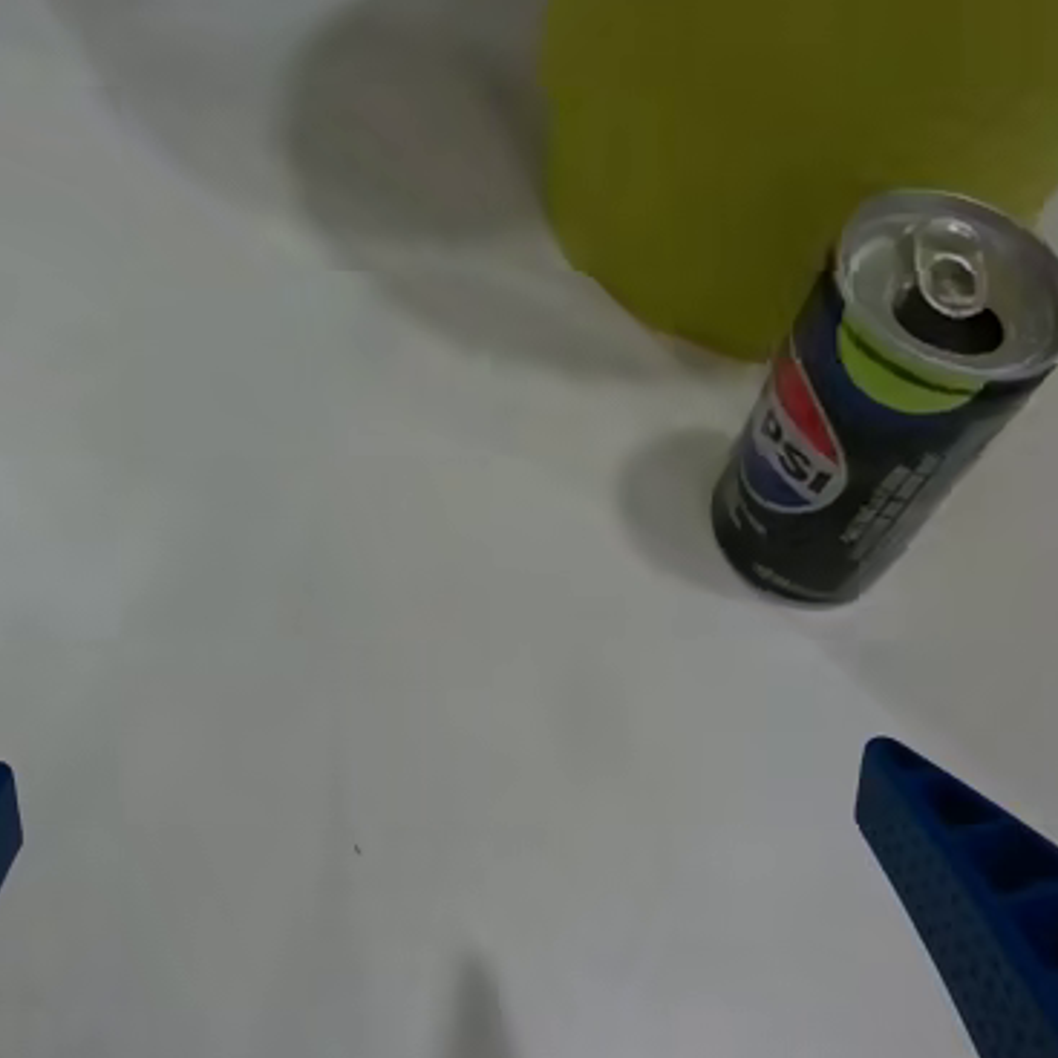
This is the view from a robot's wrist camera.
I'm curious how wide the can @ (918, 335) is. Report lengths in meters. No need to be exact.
Approx. 0.05 m
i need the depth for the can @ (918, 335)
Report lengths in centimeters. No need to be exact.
Approx. 23 cm
